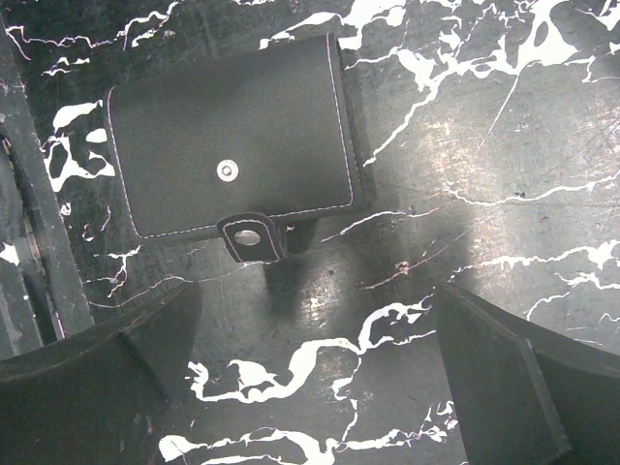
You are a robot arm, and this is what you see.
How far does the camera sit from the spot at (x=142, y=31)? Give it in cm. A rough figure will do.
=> 20
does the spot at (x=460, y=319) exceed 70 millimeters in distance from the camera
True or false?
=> true
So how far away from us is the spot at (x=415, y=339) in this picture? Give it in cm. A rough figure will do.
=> 19
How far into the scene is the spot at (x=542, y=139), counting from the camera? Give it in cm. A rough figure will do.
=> 17
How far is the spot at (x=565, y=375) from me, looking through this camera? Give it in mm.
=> 69
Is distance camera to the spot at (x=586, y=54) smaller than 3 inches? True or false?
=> false
